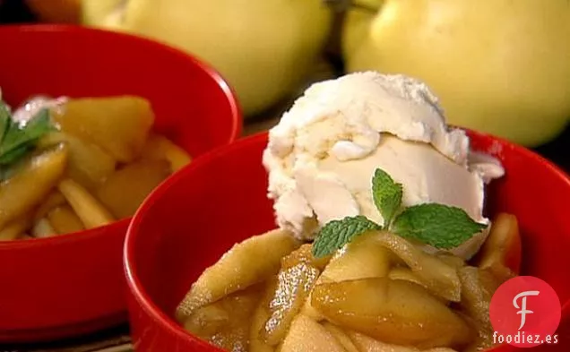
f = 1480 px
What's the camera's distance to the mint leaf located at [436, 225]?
about 39.9 centimetres
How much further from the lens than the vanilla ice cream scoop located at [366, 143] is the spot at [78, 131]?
about 6.3 centimetres
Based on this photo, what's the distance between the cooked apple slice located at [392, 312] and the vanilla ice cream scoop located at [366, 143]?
about 6.5 centimetres
